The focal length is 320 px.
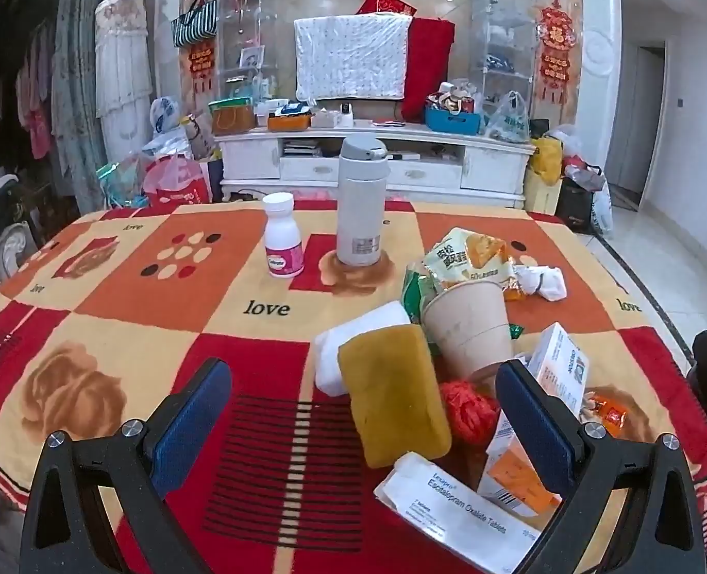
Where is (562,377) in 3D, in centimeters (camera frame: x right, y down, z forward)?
(15.9, 7.1, 19.9)

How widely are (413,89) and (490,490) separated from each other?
2.06m

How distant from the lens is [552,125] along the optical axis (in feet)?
5.39

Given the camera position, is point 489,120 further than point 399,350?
Yes

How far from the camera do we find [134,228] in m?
0.56

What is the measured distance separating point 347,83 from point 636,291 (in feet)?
6.93

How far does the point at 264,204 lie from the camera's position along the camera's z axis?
370mm

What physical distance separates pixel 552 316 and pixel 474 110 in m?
1.57

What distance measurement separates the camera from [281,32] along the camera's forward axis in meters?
1.60

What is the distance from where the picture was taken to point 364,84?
1.73m

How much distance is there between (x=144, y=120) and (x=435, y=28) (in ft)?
7.03

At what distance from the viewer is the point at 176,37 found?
1.42 metres

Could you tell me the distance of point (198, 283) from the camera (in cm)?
40.3

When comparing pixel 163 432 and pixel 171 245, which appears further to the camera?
pixel 171 245

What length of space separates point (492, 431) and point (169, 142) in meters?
2.18

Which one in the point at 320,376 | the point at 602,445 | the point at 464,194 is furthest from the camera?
the point at 464,194

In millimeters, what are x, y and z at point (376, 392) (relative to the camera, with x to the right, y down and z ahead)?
(16, 72, 208)

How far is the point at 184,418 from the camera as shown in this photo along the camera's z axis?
7.6 cm

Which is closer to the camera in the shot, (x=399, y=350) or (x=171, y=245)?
(x=399, y=350)

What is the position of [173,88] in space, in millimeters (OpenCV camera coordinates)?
(-1395, -1496, 1794)

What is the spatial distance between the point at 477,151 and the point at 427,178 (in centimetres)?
33.4

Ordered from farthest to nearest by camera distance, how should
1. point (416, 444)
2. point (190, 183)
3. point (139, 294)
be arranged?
point (190, 183), point (139, 294), point (416, 444)

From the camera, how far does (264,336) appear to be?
0.33 meters
